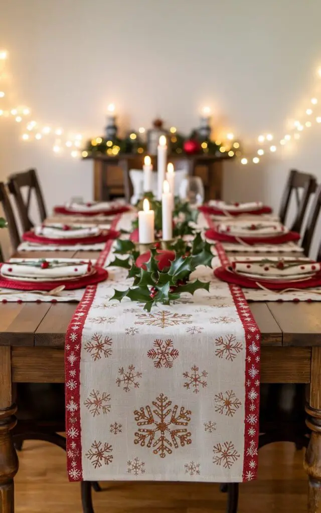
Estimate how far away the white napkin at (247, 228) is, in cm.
242.2
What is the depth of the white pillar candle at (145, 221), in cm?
153.8
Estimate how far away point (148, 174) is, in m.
2.14
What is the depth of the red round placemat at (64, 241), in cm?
231.4
